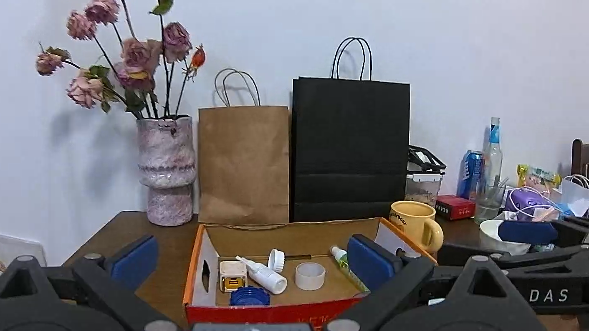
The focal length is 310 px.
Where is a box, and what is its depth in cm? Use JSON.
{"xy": [216, 243], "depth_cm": 51.7}
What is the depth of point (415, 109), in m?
0.717
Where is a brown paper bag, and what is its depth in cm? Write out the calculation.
Location: (242, 143)
Edges: (198, 147), (288, 148)
Size in pixels = sqrt((288 - 198)^2 + (148 - 147)^2) = 90 px
Physical size: about 20.6 cm
Depth = focal length * physical size / size in pixels = 310 * 20.6 / 90 = 71.0 cm
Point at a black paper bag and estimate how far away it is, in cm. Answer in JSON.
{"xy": [349, 147], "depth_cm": 62.7}
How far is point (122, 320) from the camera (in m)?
0.061
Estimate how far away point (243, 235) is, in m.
0.519
